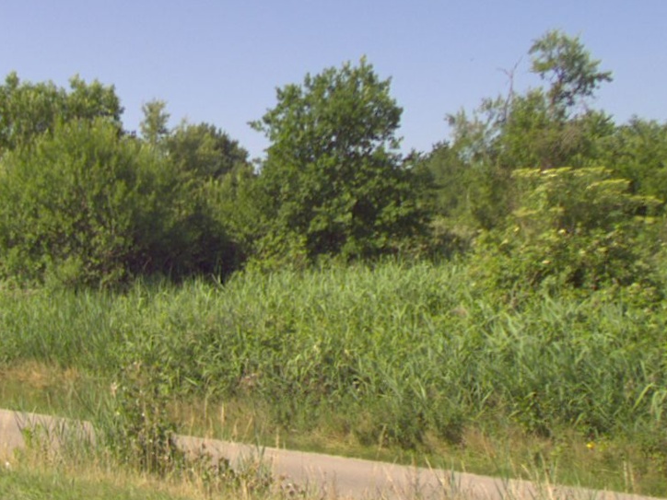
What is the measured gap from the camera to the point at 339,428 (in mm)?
15323

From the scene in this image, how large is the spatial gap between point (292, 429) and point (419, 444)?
2.26 meters

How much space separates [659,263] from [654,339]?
4817 mm

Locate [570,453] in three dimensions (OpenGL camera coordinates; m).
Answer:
(3.15, -2.74, -13.66)

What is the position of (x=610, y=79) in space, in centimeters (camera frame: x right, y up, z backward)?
(897, 554, -3423)

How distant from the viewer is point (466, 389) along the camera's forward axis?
1496 cm

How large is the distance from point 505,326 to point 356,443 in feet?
12.2

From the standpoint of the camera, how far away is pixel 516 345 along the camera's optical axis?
15.2 m

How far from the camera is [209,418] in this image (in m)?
16.6

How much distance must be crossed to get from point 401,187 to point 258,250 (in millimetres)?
5184

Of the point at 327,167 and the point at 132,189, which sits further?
the point at 327,167

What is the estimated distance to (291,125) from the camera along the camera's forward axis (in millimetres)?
31395

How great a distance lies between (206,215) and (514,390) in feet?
60.5

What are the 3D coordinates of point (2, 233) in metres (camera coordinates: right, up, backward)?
(-9.69, 0.53, -25.93)

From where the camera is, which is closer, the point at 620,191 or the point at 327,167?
the point at 620,191

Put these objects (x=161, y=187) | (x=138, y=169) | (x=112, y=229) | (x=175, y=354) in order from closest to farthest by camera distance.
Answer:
(x=175, y=354) → (x=112, y=229) → (x=138, y=169) → (x=161, y=187)

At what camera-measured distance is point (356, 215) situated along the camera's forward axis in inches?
1258

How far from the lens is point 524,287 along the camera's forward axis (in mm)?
18096

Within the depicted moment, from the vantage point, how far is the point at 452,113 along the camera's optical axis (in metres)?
34.1

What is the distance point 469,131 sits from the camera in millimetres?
33480

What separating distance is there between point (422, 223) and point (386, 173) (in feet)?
6.63

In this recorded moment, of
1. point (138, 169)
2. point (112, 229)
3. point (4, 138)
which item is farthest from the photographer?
point (4, 138)

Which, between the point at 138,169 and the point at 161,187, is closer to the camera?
the point at 138,169
